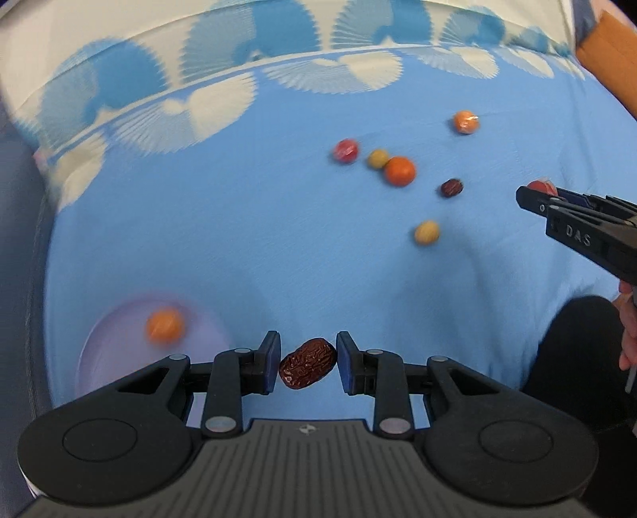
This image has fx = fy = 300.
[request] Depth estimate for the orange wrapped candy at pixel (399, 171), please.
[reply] 32.5 cm
